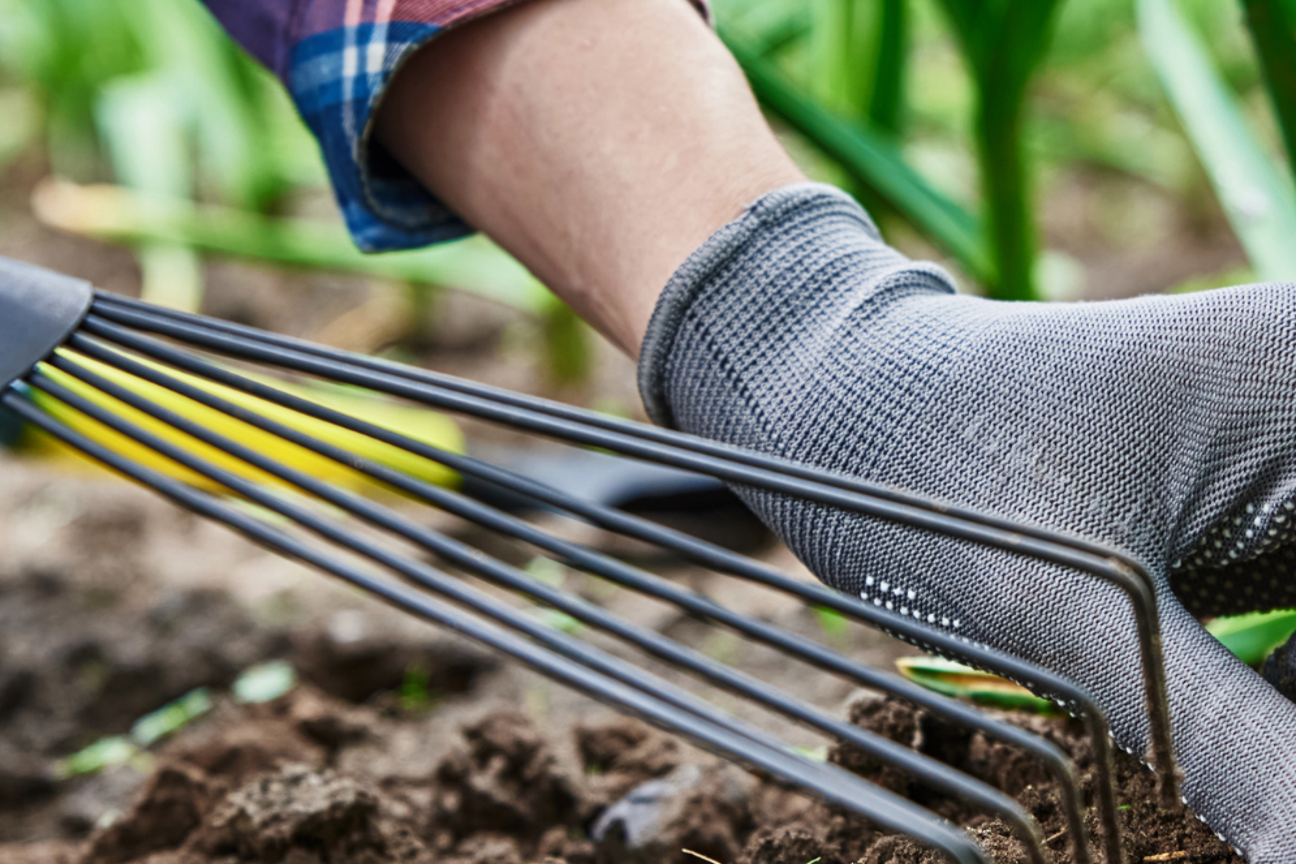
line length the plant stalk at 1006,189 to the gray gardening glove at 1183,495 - 266 millimetres
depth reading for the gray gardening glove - 396 millimetres
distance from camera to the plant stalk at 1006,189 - 642 millimetres
